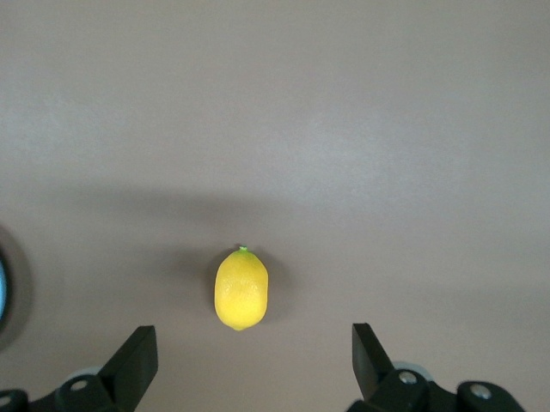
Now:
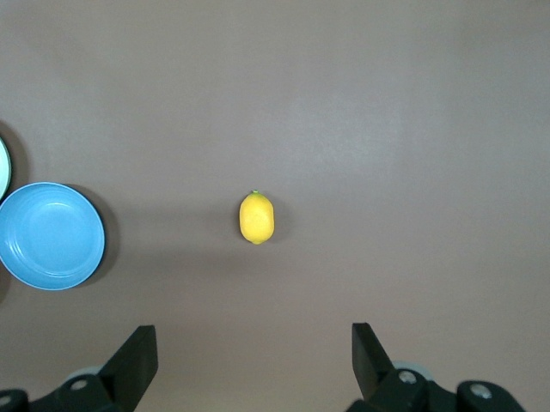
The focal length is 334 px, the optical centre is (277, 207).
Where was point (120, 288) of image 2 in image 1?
[30, 372]
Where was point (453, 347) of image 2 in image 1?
out of view
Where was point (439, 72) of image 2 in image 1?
[533, 89]
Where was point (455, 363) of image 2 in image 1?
out of view
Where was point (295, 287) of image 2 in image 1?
[291, 390]
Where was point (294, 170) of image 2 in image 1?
[304, 217]
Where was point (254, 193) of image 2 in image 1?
[242, 251]
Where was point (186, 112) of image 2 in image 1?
[150, 119]
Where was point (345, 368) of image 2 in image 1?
out of view
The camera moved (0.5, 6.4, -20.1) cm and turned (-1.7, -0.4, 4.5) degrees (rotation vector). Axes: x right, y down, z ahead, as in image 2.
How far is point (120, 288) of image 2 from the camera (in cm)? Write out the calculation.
In image 1: (30, 372)
Lens distortion: small
With the camera's turn undone = (30, 372) rotated by (1.7, 0.4, -4.5) degrees = (50, 377)
Parallax in y = 377 - 288 = 89 px
Pixels from centre = 377 - 207 = 170 px
Depth = (focal length * move down - pixels from centre * move ahead) / parallax = (334 * 6.4 - 170 * (-20.1)) / 89 = (2137.6 - (-3417)) / 89 = 5554.6 / 89 = 62.4 cm
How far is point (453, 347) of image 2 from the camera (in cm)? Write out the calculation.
In image 1: out of view, so can't triangulate
Depth ≈ 63.2 cm
